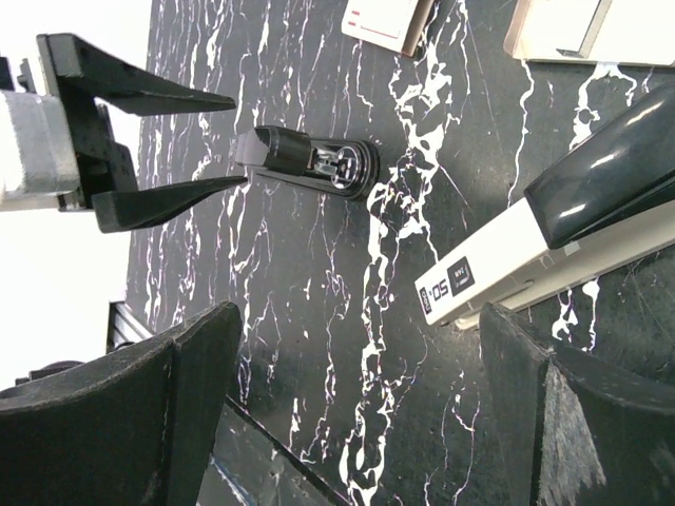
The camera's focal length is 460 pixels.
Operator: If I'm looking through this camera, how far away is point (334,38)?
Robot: 344 mm
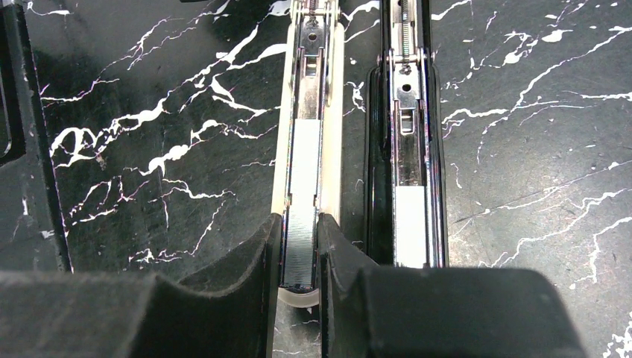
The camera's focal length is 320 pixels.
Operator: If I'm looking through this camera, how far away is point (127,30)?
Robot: 219 mm
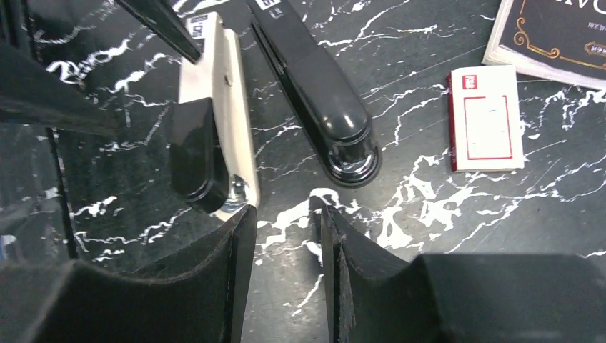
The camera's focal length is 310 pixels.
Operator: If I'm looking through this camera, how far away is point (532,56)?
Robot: 191 mm
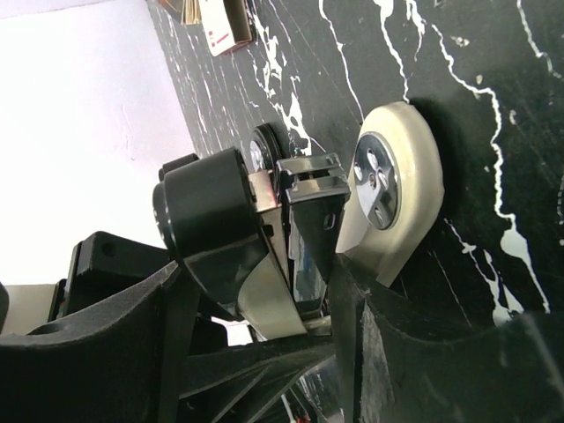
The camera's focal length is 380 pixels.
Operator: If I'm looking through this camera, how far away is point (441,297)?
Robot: 116 mm
